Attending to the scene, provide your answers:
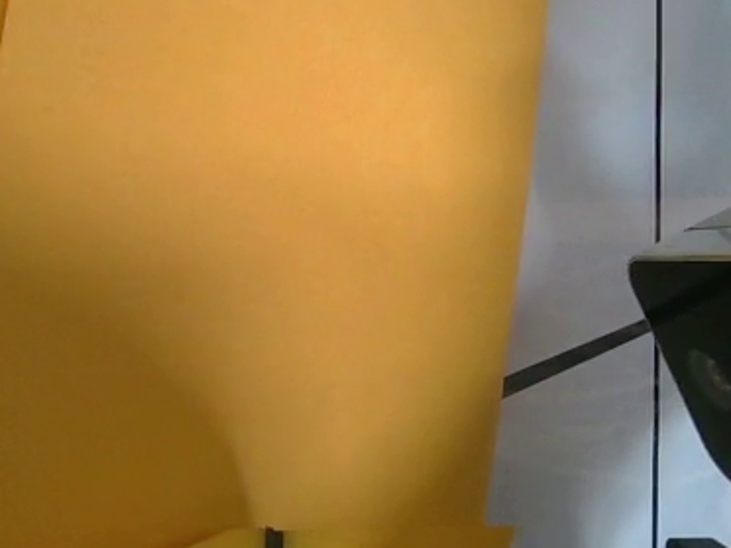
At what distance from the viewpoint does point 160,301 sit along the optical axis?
0.085m

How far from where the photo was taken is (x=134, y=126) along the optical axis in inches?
3.18

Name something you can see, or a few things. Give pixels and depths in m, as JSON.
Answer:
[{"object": "sheet", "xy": [250, 183], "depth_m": 0.095}]

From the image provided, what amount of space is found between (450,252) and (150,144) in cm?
6.2

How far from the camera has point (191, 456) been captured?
0.293ft

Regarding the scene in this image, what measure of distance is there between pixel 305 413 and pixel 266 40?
0.160ft

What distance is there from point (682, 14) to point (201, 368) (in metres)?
0.177

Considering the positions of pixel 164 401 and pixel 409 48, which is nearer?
pixel 164 401

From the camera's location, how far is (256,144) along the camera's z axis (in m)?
0.095

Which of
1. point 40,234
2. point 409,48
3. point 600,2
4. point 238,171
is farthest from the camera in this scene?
point 600,2

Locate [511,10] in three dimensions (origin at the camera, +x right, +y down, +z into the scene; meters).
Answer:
(0.025, -0.047, 0.142)

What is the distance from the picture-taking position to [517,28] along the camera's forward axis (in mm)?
144

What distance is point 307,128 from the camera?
10.2 centimetres

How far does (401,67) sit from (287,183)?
1.19 inches

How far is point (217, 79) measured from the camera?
90 millimetres

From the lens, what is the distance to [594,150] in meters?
0.173

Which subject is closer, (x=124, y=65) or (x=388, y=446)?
(x=124, y=65)

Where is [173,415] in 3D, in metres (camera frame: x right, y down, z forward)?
(-0.022, 0.016, 0.087)
